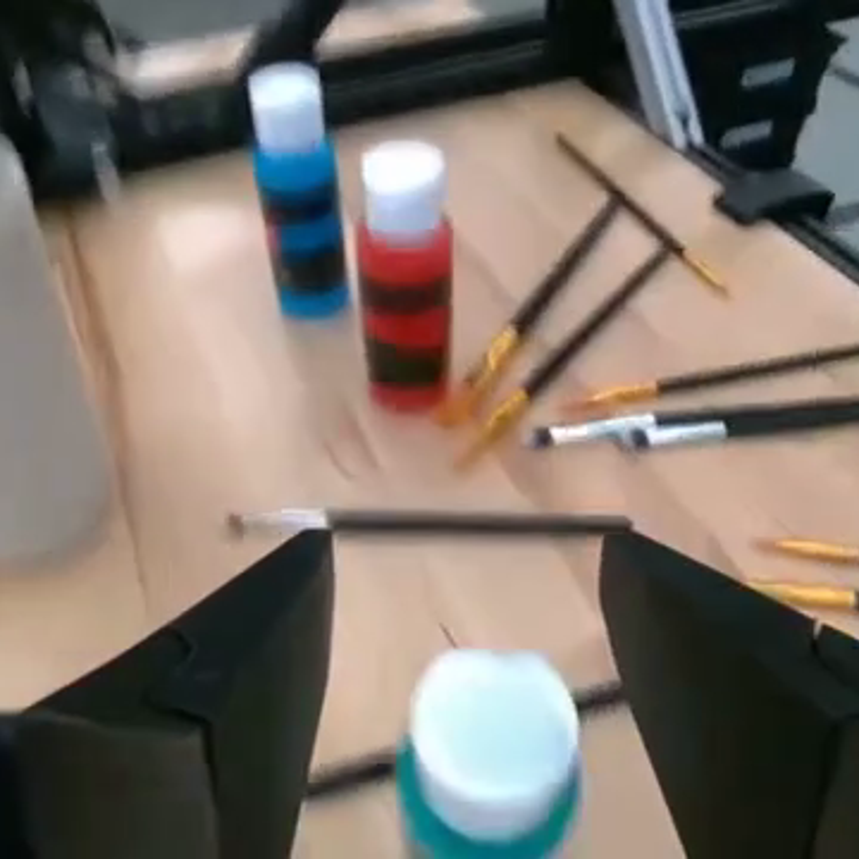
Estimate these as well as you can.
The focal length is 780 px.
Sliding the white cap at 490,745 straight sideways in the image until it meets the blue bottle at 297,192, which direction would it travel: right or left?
Left.
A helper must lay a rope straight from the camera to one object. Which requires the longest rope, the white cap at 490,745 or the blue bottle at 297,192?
The blue bottle.
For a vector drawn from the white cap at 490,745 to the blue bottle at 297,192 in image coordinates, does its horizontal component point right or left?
Left.
